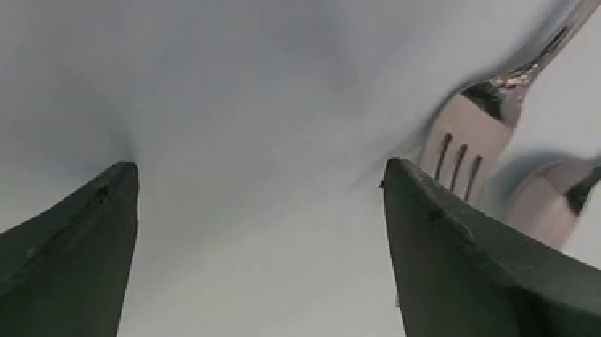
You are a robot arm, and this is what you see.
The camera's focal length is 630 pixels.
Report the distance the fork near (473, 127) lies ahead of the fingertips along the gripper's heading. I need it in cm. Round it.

2

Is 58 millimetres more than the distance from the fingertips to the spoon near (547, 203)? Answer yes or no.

No

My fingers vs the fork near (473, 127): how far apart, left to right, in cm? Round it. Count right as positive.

6

